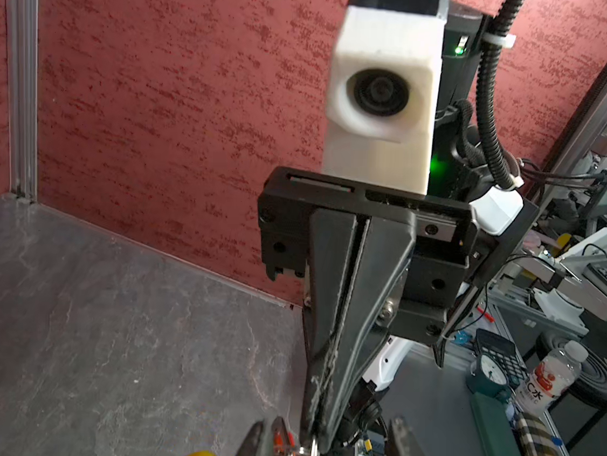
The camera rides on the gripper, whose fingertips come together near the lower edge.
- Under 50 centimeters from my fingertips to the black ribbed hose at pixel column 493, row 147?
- yes
